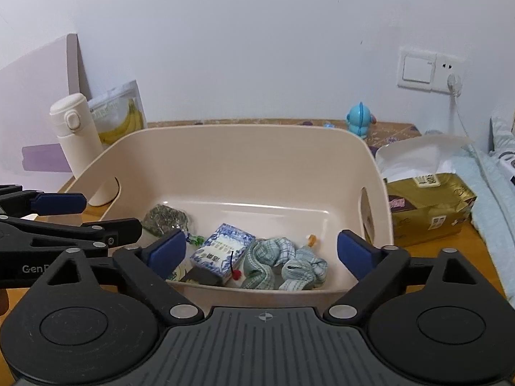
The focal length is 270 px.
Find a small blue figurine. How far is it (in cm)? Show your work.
Position in the image: (358, 119)
Opposite edges: (349, 112), (369, 126)
Size in the image = √((369 - 349)² + (126 - 112)²) = 24 px
Real size ≈ 4.6 cm
Depth = focal length × real size / size in the image = 270 × 4.6 / 24 = 51.8 cm
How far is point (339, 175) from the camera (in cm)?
30.3
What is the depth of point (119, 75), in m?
0.577
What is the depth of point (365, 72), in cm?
51.1
